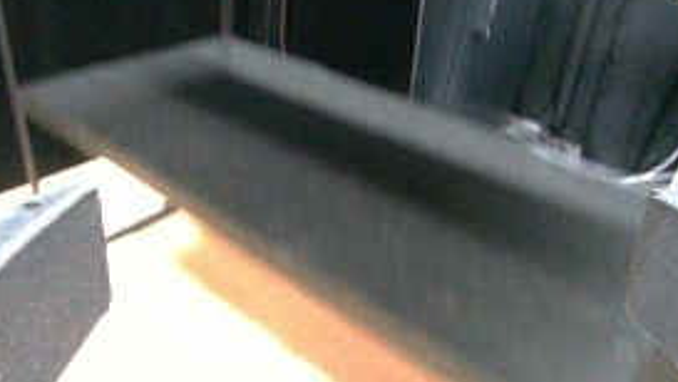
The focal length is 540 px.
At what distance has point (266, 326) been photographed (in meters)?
0.349

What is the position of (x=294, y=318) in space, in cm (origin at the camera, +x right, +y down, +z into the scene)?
(-2.9, 8.3, 35.6)

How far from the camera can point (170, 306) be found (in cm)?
35.4

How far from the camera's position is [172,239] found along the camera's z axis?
0.409 m

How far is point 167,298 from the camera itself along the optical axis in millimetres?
358

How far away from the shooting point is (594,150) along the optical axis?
1.624 metres

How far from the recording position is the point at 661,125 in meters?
1.461

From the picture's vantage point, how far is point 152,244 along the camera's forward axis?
40.0 cm

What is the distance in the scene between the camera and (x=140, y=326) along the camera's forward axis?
1.109 ft

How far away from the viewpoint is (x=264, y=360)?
12.86 inches
